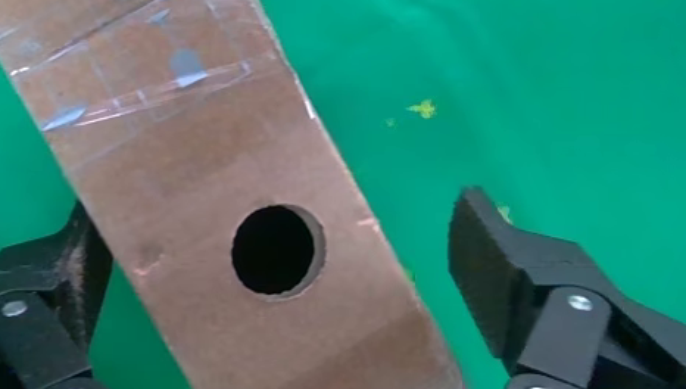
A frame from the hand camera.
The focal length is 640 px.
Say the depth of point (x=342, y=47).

39.8 centimeters.

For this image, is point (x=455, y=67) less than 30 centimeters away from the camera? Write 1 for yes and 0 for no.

0

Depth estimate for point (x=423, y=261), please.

42.2 centimeters.

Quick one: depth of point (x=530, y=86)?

41.8 centimeters.

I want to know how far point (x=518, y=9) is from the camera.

41.3 centimeters.

